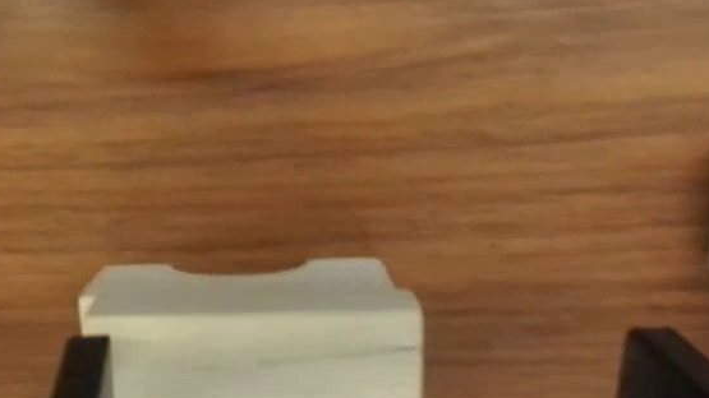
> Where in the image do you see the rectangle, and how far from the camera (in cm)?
(270, 394), 17.0 cm
